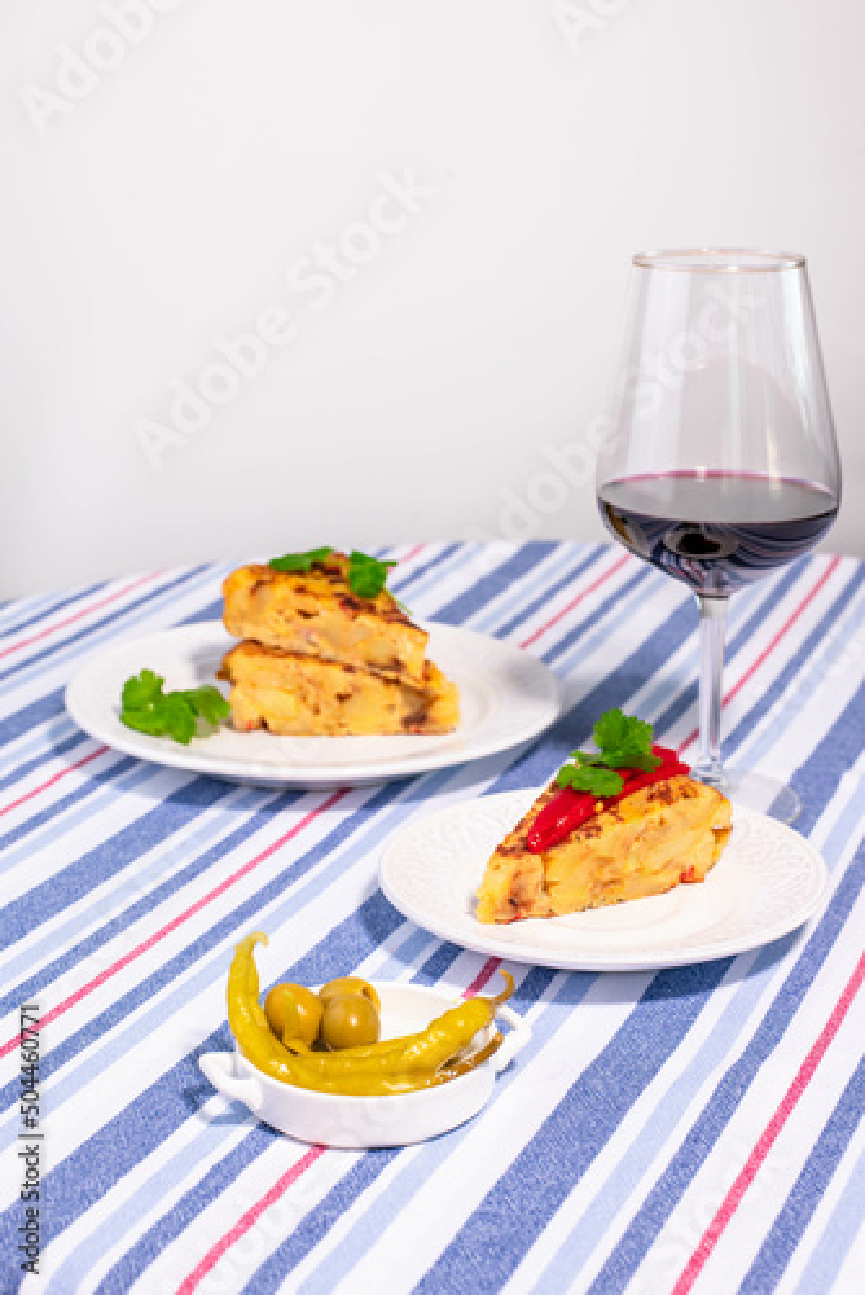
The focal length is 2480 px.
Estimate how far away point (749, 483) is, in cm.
99.7
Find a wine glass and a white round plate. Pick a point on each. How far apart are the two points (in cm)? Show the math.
Wine glass: pixel (721, 446), depth ≈ 99.4 cm
White round plate: pixel (319, 762), depth ≈ 106.5 cm
Gap in the image plane ≈ 20.9 cm
Depth gap = 106.5 - 99.4 = 7.1 cm
Straight-line distance = √(gap in the image plane² + depth gap²) = √(20.9² + 7.1²) = 22.1 cm
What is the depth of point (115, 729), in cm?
107.6
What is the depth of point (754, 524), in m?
0.998
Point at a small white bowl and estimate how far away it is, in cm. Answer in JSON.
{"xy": [371, 1112], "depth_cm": 81.5}
